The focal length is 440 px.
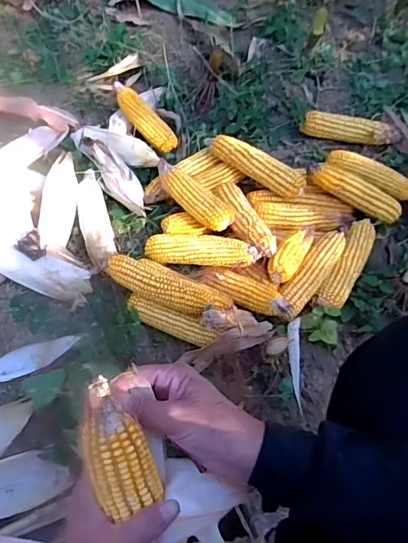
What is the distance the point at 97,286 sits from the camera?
2.612 ft

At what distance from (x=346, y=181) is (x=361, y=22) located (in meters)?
0.627

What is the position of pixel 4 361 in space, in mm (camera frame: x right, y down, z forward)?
(-349, 158, 698)

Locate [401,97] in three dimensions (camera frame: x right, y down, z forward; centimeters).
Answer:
(43.4, -39.2, 116.1)

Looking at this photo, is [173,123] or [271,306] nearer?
[271,306]

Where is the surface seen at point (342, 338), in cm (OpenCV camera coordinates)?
(23.0, 12.4, 81.2)

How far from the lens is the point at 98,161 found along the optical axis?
90.0 centimetres

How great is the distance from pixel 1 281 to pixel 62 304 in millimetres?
122

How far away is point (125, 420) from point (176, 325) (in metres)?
0.437

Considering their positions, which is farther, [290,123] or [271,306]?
[290,123]

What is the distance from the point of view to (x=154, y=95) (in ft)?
3.412

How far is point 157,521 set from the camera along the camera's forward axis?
299mm

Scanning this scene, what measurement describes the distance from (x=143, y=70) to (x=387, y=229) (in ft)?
2.197

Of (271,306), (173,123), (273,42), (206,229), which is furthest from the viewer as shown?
(273,42)

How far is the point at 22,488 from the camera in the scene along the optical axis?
616mm

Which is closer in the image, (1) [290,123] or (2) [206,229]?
(2) [206,229]

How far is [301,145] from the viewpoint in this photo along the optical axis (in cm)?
106.0

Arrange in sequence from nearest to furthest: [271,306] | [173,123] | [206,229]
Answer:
[271,306]
[206,229]
[173,123]

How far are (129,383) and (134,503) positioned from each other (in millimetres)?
93

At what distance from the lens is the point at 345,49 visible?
1247 millimetres

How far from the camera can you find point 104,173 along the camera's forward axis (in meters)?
0.897

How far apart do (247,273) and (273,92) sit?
52.0 cm

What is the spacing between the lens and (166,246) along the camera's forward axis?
0.813 metres
